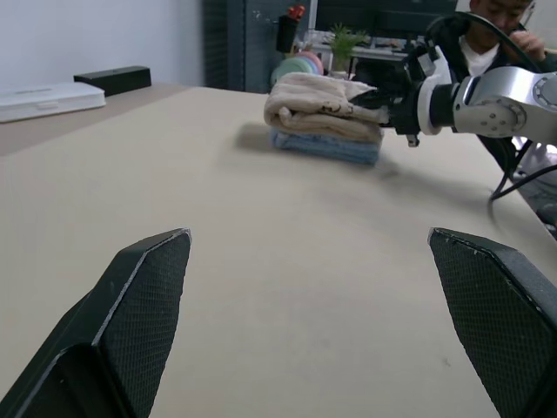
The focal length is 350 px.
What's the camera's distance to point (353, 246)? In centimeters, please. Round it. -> 27 centimeters
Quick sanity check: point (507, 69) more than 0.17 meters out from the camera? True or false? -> true
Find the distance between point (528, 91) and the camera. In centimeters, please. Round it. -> 31 centimeters
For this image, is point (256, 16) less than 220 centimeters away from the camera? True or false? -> true
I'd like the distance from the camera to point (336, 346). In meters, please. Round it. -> 0.18 meters
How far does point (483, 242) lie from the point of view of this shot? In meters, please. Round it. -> 0.08 meters
